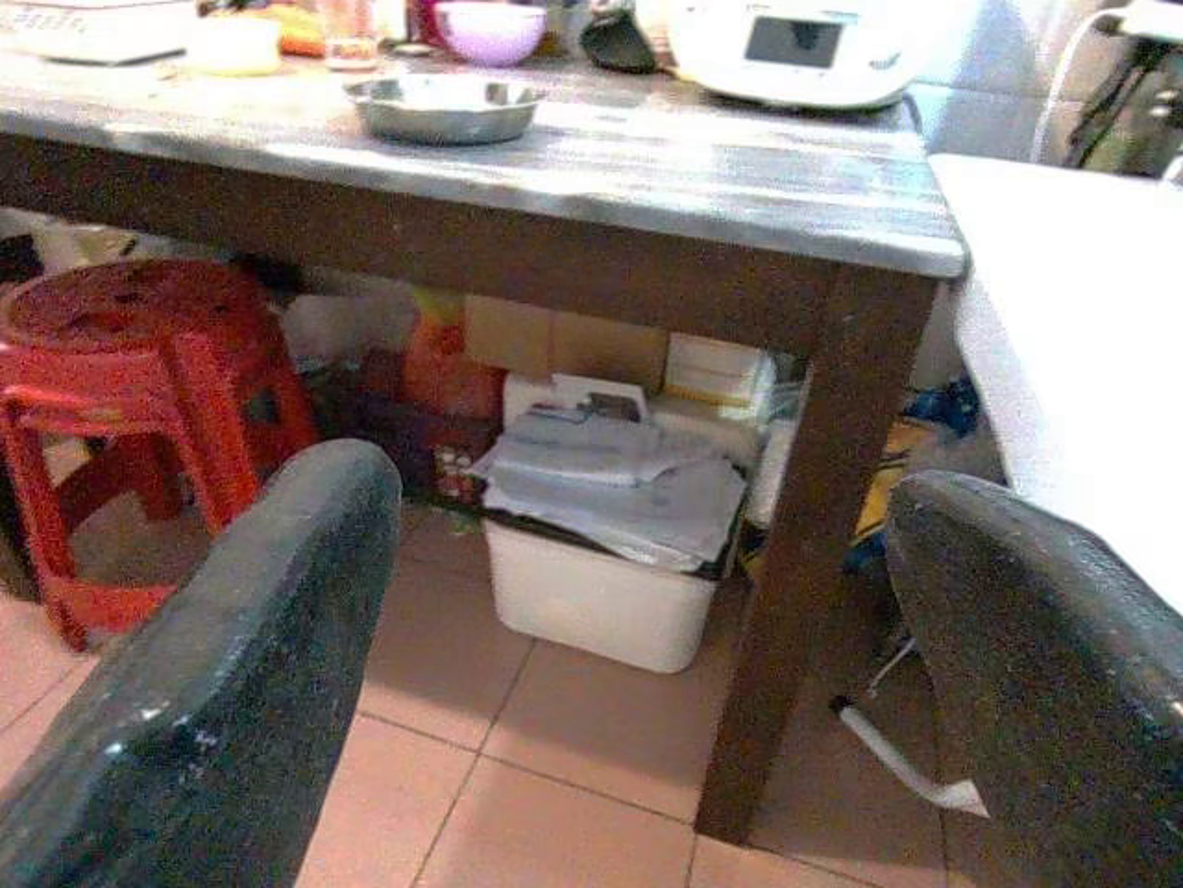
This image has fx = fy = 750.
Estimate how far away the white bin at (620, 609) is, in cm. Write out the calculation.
True size ≈ 29.6 cm
Endpoints: (490, 573), (702, 632)
Size in pixels = sqrt((702 - 490)^2 + (632 - 573)^2) = 220 px
Distance = focal length * true size / size in pixels = 750 * 29.6 / 220 = 100.9 cm
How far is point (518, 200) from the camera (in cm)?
48.0
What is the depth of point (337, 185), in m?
0.54
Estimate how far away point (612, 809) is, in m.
0.88
